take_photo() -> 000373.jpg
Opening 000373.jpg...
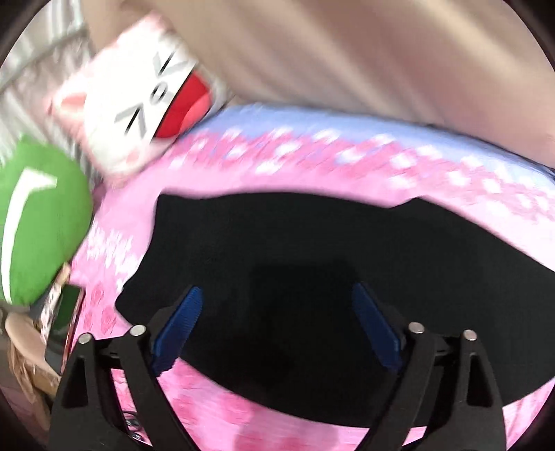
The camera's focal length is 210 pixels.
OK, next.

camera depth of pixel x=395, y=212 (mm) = 215
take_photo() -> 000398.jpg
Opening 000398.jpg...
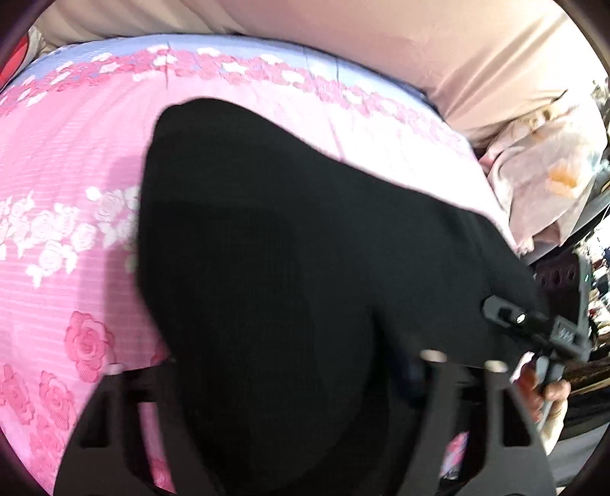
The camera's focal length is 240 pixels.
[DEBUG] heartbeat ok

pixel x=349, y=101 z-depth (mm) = 304
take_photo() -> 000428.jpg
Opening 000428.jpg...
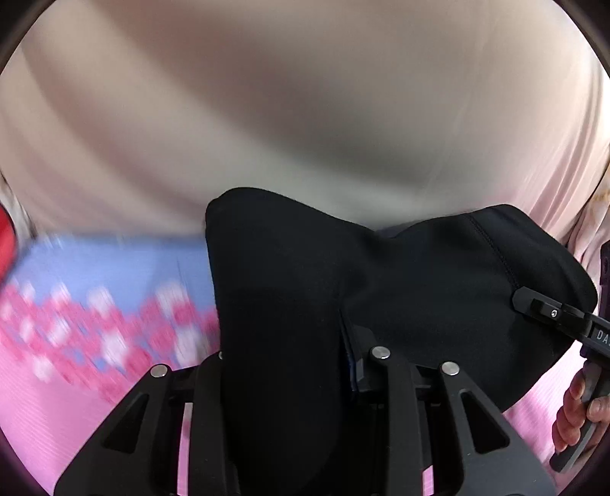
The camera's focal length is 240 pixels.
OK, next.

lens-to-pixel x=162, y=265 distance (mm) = 239
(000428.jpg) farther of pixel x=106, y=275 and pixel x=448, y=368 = pixel x=106, y=275
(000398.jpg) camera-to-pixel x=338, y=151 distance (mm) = 224
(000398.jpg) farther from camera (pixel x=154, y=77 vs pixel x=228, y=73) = pixel x=228, y=73
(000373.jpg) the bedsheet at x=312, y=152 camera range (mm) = 331
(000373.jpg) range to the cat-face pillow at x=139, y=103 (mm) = 311
